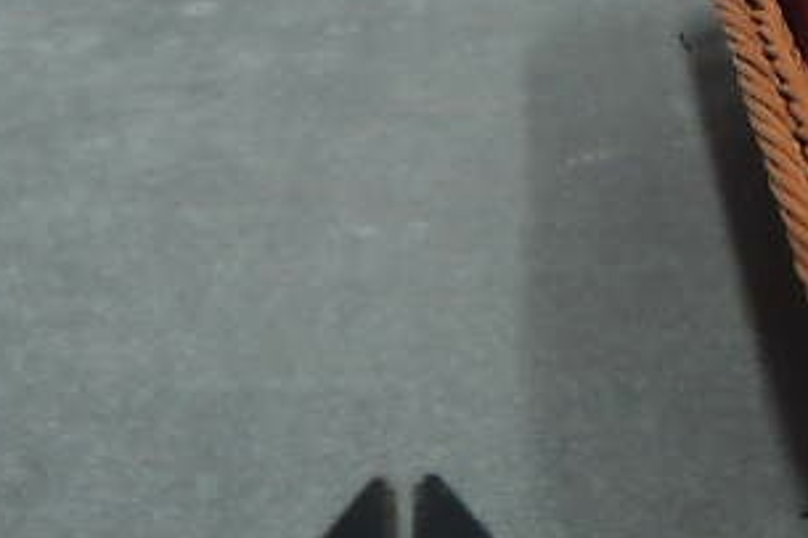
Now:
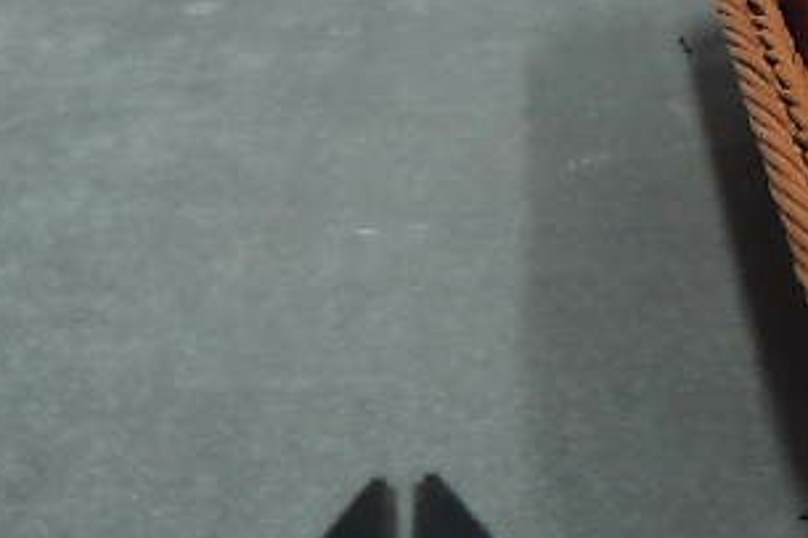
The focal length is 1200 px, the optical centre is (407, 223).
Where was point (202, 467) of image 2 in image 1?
[203, 469]
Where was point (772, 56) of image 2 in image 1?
[771, 52]
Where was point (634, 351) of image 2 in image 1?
[635, 349]
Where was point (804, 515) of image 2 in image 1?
[805, 513]
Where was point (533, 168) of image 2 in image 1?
[533, 166]
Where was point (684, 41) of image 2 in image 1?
[684, 37]
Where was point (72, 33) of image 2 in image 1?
[71, 34]
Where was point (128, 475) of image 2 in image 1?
[128, 477]
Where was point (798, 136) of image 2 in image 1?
[798, 131]
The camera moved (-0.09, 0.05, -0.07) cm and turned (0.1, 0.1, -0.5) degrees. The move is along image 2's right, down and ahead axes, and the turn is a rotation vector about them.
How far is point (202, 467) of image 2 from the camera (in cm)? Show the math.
Same point in image 1: (203, 469)
Lens distortion: small
Without the rotation = (203, 469) rotated by (-0.1, -0.1, 0.5) degrees = (199, 469)
Shift in x = 199 - 202 = -3 px, too small to triangulate
Depth by eye ≈ 29.7 cm
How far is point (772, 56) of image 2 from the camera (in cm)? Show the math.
Same point in image 1: (771, 52)
Lens distortion: small
Without the rotation = (771, 52) rotated by (-0.1, -0.1, 0.5) degrees = (770, 57)
Shift in x = 770 - 772 = -2 px, too small to triangulate
Depth by eye ≈ 32.4 cm
